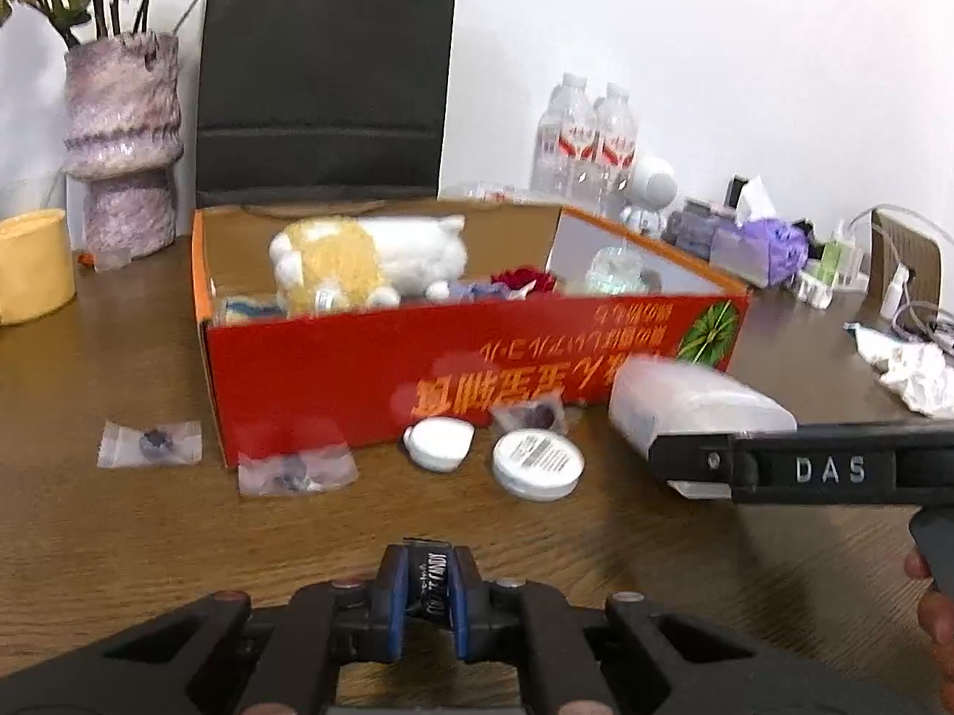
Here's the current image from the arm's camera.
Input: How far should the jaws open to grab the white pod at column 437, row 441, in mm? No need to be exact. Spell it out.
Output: Thirty millimetres
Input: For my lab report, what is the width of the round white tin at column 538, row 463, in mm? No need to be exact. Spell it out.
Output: Forty-one millimetres
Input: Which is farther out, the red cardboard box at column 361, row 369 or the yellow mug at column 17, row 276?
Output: The yellow mug
